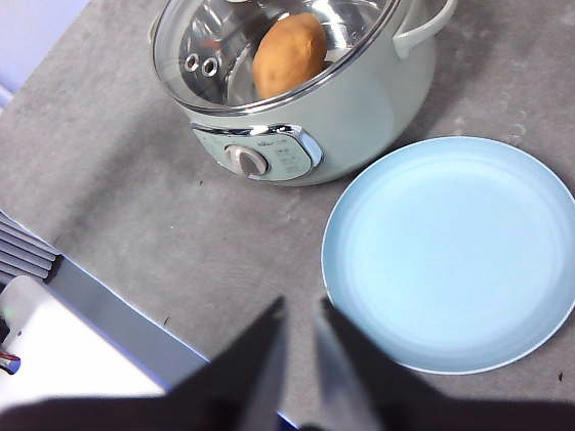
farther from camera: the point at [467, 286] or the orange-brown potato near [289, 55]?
Looks like the orange-brown potato near [289, 55].
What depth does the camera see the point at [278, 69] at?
It's roughly 41.7 cm from the lens.
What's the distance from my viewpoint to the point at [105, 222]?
57.3 cm.
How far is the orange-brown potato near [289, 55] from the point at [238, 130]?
9.4 cm
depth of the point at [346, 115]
37.0 cm or so.
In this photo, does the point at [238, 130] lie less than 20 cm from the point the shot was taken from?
nope
